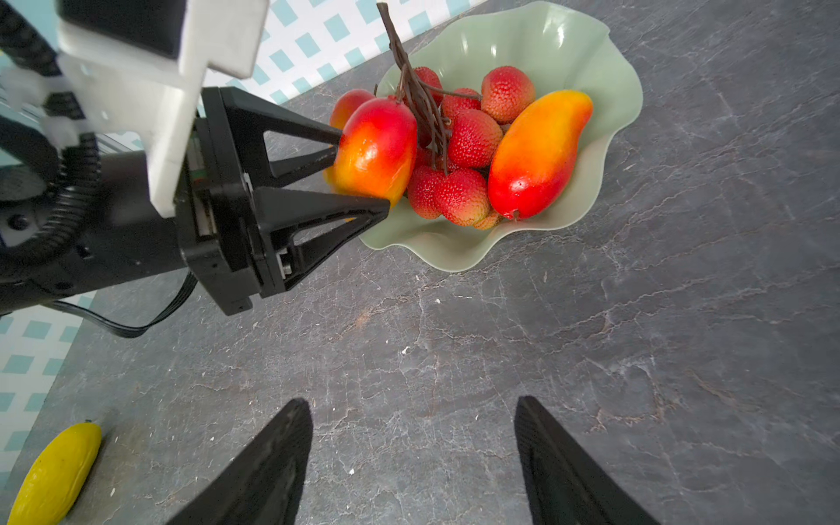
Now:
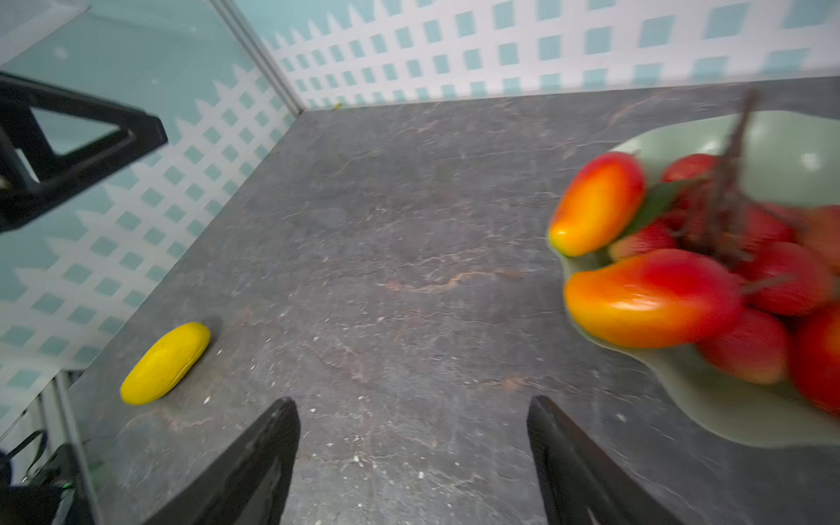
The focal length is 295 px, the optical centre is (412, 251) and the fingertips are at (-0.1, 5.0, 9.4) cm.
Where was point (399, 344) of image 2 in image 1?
[273, 337]
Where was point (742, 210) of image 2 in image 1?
[430, 97]
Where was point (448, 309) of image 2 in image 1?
[306, 286]
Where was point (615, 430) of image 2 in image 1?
[436, 312]
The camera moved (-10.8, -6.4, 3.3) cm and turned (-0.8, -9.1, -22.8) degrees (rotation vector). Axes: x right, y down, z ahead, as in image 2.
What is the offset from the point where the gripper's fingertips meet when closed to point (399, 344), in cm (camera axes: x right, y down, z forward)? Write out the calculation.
Same point in image 1: (273, 337)
Lens distortion: small
Without the rotation = (273, 337) rotated by (0.8, 9.1, 22.8) degrees = (306, 280)
Disparity in x = 306 - 399 = -93 px
Pixels from centre = 306 - 412 = -106 px
Depth = (focal length * move right - pixels from centre * move ahead) / disparity = (295 * (-10.8) - (-106) * 3.3) / (-93) = (-3186 - (-349.8)) / (-93) = -2836.2 / (-93) = 30.5 cm
Right of the camera ~ -1.4 cm
Down from the camera ~ 9.0 cm
From the fingertips = (right, down, depth) - fingertips = (-1.4, 9.0, 30.5) - (-0.1, 5.0, 9.4) = (-1.3, 4.0, 21.1) cm
Between the fingers? no
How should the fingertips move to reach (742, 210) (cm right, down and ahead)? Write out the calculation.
Same point in image 1: (430, 97)
Lens distortion: small
Without the rotation = (430, 97) rotated by (0.8, 9.1, 22.8) degrees = (540, 115)
Disparity in x = 540 - 742 = -202 px
Pixels from centre = 540 - 412 = 128 px
Depth = (focal length * move right - pixels from centre * move ahead) / disparity = (295 * (-10.8) - 128 * 3.3) / (-202) = (-3186 - 422.4) / (-202) = -3608.4 / (-202) = 17.9 cm
Right of the camera ~ 20.1 cm
Down from the camera ~ -2.3 cm
From the fingertips = (right, down, depth) - fingertips = (20.1, -2.3, 17.9) - (-0.1, 5.0, 9.4) = (20.2, -7.3, 8.5) cm
Between the fingers? no
